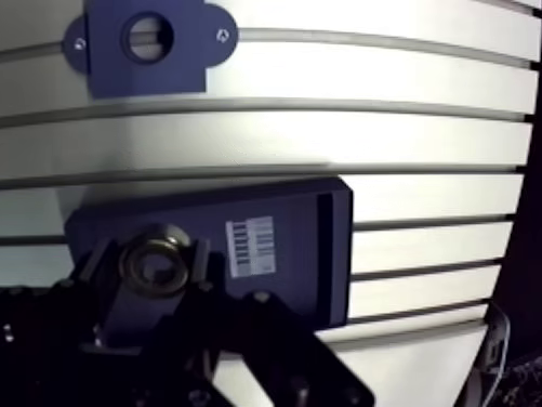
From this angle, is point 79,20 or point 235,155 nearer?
point 79,20

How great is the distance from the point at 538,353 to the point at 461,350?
2.14 metres

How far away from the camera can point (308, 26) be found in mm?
273

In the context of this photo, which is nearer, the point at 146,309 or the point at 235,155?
the point at 235,155

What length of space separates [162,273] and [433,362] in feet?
1.18

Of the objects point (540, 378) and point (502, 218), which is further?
point (540, 378)

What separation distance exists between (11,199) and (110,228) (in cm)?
8.8

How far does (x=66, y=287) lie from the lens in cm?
12.2

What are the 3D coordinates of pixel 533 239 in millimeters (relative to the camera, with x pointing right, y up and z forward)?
(1230, -157, 1642)

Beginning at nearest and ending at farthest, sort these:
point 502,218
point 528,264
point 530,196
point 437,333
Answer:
point 502,218, point 437,333, point 530,196, point 528,264

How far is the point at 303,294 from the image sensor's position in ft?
1.15

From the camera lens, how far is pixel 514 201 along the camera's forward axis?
14.25 inches

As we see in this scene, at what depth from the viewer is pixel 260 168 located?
312 mm

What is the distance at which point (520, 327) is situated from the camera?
1.85 m

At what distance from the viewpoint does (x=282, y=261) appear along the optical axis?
33.3 cm

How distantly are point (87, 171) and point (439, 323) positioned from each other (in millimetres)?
372

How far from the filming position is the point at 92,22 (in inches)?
8.91

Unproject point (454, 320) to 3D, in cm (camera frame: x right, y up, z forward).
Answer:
(20.4, -12.6, 41.0)

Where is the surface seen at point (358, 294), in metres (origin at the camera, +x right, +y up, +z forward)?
(0.081, -0.083, 0.370)

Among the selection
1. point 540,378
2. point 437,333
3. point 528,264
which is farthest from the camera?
point 540,378

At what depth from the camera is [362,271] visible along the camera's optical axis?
360 millimetres

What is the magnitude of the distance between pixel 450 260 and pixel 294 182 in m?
0.18

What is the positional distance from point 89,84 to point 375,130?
21.5cm
